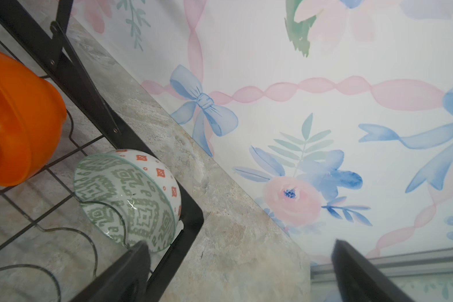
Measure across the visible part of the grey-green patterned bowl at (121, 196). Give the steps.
Physical span ≈ 11.8 cm
Edge pixels: (80, 161), (170, 244)
Apparent span = √((170 - 80)² + (244 - 161)²) = 122 px
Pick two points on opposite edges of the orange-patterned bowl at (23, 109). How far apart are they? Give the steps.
Physical span ≈ 8.8 cm
Edge pixels: (23, 65), (23, 181)
Apparent span = 181 - 65 = 116 px
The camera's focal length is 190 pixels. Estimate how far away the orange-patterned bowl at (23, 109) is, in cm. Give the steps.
Distance = focal length × physical span / apparent span = 190 × 8.8 / 116 = 14.4 cm
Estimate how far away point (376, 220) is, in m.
0.39
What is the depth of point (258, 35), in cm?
27.6
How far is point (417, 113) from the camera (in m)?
0.27
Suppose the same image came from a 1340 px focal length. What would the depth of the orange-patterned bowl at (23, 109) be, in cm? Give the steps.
Distance = focal length × physical span / apparent span = 1340 × 8.8 / 116 = 101.7 cm
